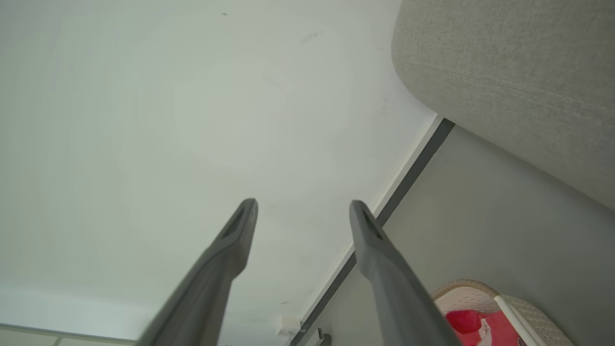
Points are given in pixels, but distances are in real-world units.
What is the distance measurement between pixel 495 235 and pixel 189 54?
707mm

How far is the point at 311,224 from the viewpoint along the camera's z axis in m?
0.747

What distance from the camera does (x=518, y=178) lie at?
435mm

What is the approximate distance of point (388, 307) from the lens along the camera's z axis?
67mm

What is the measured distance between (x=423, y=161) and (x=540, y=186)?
0.930 ft

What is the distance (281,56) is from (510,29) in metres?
0.404

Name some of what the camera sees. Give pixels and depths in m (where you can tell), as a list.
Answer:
- sofa [518,81]: 0.168 m
- basket [533,314]

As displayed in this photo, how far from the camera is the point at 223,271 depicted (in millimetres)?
75

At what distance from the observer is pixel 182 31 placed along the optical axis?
432 mm

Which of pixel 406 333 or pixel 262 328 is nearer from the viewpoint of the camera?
pixel 406 333

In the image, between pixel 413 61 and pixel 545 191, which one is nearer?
pixel 413 61

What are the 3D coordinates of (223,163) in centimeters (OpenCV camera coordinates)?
(-20.9, -7.0, 59.5)

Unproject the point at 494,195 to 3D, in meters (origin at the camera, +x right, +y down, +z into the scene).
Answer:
(0.393, 0.010, 0.472)

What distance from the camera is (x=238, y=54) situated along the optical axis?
465 millimetres

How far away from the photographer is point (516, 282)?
0.397 meters

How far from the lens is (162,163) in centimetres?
57.5

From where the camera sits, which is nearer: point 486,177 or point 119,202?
point 486,177

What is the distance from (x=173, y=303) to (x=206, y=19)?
530 millimetres
